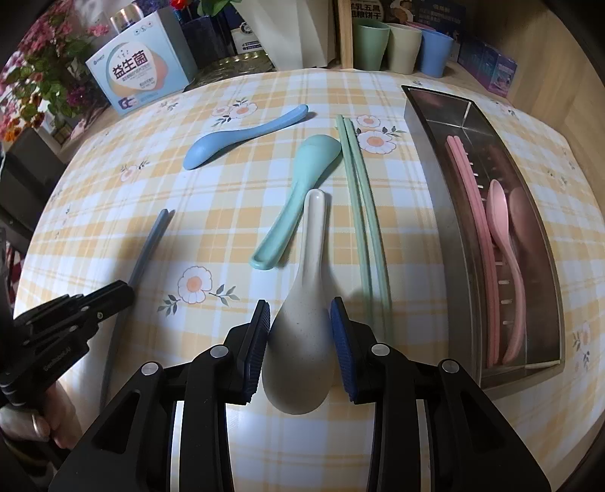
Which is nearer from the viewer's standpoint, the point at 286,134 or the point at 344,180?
the point at 344,180

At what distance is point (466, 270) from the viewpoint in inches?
4.05

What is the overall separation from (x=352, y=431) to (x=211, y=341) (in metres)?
0.110

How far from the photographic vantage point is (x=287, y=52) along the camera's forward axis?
0.297 meters

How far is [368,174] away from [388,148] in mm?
46

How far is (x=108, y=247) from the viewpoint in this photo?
0.194 meters

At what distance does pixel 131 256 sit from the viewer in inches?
7.21

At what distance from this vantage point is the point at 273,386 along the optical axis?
0.107 metres

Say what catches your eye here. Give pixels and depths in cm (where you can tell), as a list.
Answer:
- light-blue spoon (235,138): 21.6 cm
- speckled white spoon (303,322): 12.0 cm
- pink plastic spoon (503,235)
- long stainless steel tray (431,178): 16.0 cm
- yellow-checked flowered tablecloth (227,235): 17.7 cm
- mint-green spoon (299,189): 17.7 cm

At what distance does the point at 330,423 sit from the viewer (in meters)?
0.113

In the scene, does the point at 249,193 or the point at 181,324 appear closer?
the point at 181,324

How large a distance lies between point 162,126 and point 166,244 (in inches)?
9.22

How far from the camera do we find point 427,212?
0.165 m

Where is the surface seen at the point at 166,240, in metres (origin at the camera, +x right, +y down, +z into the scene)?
(-0.118, -0.010, 0.184)

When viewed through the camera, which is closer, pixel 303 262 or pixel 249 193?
pixel 303 262

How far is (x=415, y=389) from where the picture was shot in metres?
0.061

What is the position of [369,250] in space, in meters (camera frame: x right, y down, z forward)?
(0.049, -0.001, 0.157)

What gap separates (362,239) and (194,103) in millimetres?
345
